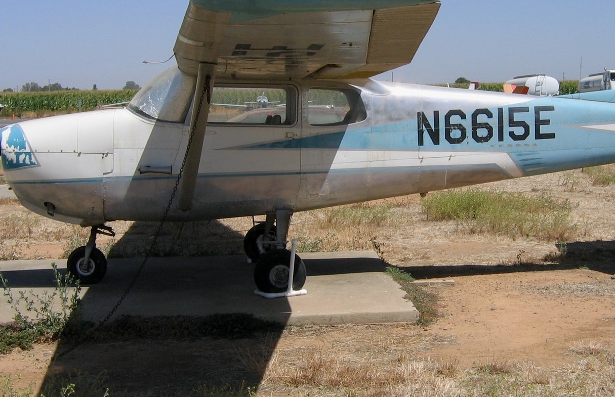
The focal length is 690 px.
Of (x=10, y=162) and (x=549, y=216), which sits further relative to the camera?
(x=549, y=216)

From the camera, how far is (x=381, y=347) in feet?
18.6

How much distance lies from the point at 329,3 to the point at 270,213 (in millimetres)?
3564

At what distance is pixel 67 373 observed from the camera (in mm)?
5288

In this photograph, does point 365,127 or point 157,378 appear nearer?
point 157,378

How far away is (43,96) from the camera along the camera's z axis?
234ft

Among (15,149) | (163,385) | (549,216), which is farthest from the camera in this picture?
(549,216)

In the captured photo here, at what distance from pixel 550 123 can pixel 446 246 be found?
267 cm

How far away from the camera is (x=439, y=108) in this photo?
283 inches

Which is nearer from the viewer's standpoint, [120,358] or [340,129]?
[120,358]

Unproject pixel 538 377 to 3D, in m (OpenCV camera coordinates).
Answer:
(1.62, 1.26, 4.82)

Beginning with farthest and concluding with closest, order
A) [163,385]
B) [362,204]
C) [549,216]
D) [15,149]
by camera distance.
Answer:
1. [362,204]
2. [549,216]
3. [15,149]
4. [163,385]

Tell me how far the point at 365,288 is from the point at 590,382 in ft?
8.81

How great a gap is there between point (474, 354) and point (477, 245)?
4.05 m

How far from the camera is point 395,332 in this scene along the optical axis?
6044 millimetres

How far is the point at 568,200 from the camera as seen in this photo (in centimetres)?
1247

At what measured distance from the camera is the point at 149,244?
9.66 meters

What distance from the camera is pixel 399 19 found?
4.66 meters

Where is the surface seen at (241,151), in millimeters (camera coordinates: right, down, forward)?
(-635, -457, 6856)

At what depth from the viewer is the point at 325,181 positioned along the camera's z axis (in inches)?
276

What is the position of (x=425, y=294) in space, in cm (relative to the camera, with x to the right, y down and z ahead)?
(122, 99, 713)

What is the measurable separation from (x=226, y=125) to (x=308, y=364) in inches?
106

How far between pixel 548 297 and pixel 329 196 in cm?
245
